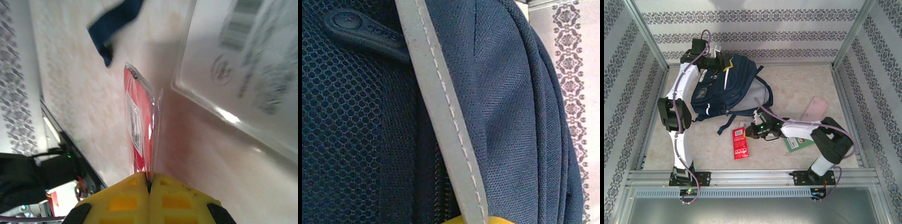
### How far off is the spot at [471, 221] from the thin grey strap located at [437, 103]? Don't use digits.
Three centimetres.

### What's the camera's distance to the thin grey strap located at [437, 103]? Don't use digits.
Eight centimetres.

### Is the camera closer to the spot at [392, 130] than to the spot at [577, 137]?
Yes.

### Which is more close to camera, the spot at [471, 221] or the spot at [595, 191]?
The spot at [471, 221].

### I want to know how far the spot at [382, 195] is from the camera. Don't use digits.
Nine centimetres.

